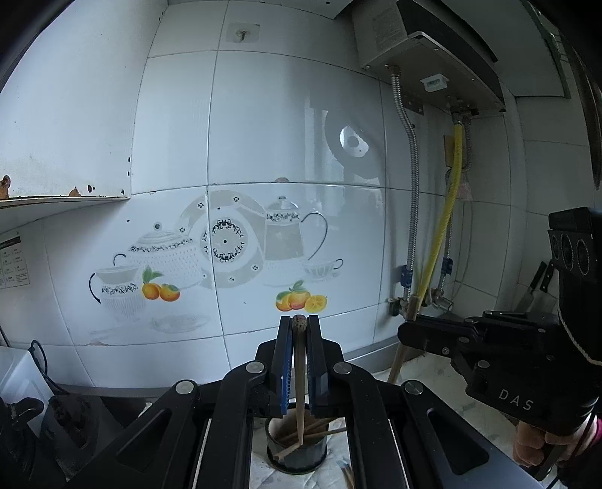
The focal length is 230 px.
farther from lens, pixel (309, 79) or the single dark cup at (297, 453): pixel (309, 79)
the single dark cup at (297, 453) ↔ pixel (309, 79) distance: 24.3 in
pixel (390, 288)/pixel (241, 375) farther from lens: pixel (390, 288)
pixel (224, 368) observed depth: 15.2 in
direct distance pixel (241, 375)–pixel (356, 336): 17.9 in
